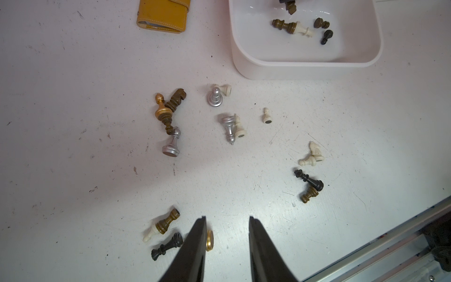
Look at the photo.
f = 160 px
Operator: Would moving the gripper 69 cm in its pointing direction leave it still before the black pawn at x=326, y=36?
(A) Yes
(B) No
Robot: (B)
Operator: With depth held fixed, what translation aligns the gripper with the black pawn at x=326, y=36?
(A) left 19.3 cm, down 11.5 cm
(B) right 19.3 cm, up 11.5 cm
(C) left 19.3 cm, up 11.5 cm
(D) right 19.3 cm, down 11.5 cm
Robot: (B)
